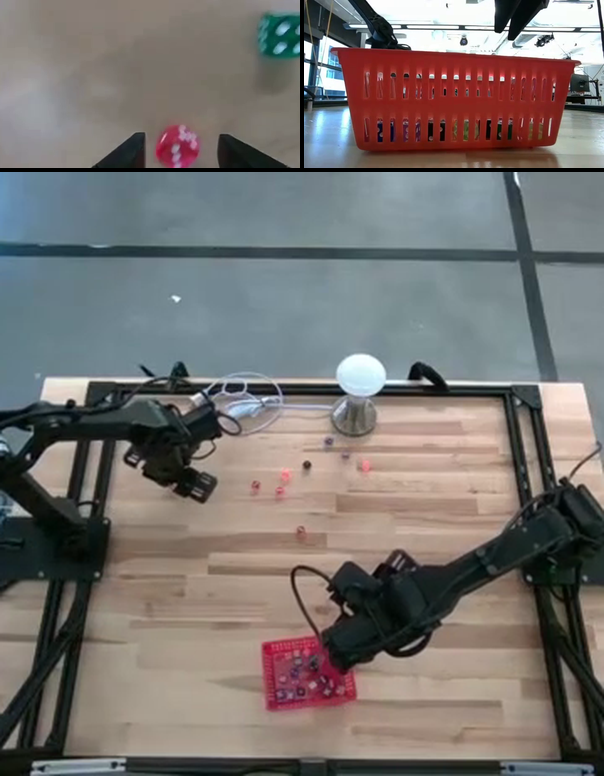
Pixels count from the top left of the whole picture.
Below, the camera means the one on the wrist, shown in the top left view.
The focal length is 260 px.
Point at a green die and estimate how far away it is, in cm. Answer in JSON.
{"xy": [285, 34], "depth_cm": 8.0}
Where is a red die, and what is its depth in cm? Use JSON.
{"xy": [177, 148], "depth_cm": 10.1}
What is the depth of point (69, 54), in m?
0.103
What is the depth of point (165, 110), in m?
0.109
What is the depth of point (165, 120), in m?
0.111
